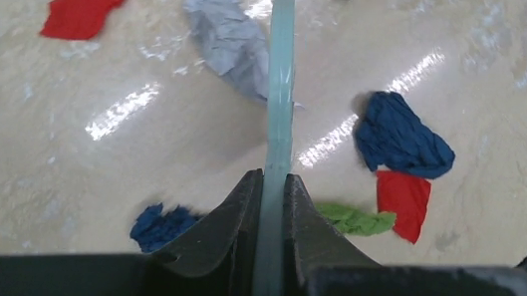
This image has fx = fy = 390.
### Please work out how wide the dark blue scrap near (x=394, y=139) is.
7.7cm

